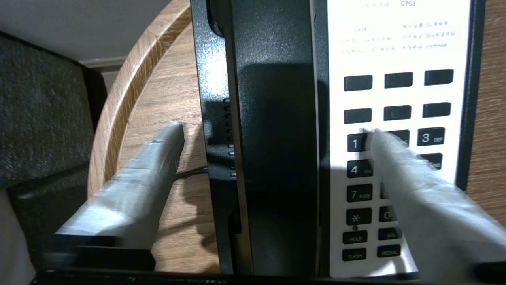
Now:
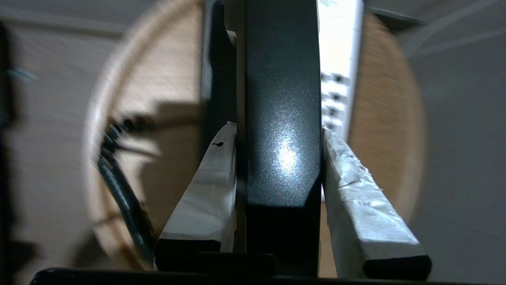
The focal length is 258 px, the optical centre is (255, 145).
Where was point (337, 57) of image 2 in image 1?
[444, 33]
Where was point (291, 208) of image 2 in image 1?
moved
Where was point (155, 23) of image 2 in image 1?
[153, 47]
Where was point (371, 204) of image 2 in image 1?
on the gripper
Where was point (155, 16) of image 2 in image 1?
[152, 38]
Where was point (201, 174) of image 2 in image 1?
on the gripper
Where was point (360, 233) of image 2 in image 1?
on the gripper
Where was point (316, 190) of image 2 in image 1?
on the gripper
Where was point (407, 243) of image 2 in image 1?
on the gripper
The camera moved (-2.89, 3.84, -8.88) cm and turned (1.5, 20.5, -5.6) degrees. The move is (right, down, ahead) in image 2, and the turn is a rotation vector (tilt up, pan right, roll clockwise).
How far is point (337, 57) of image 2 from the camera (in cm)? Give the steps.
Match in image 1: (444, 33)
Lens distortion: small
With the camera's turn undone = (444, 33) rotated by (-1.5, -20.5, 5.6) degrees = (334, 70)
Parallax in y = 70 - 57 = 13 px
Pixels from centre = 70 - 145 = -75 px
Depth = (focal length * move down - pixels from centre * move ahead) / parallax = (258 * 3.84 - (-75) * (-8.88)) / 13 = (990.72 - 666) / 13 = 324.72 / 13 = 25.0 cm
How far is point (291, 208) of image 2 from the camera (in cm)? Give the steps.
Match in image 1: it moved, so can't triangulate
Depth by eye ~ 9.2 cm
